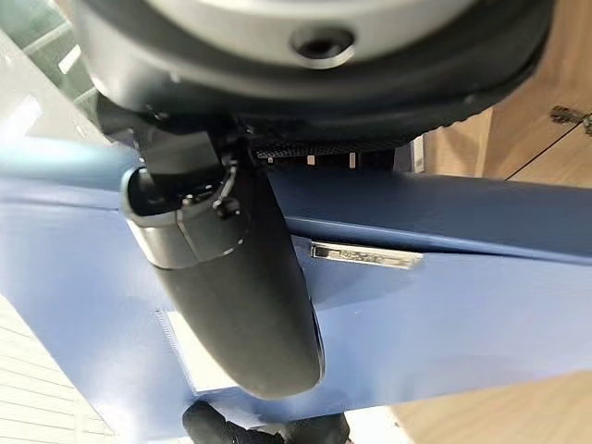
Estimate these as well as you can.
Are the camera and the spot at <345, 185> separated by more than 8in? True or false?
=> False
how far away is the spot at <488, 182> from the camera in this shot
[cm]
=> Maybe 12.1cm.
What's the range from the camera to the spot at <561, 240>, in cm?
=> The camera is 10.3cm from the spot at <561, 240>.
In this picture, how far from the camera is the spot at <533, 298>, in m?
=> Roughly 0.117m.
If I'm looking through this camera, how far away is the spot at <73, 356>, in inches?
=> 5.6in or so.
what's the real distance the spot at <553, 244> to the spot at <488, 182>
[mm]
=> I'd say 34mm.
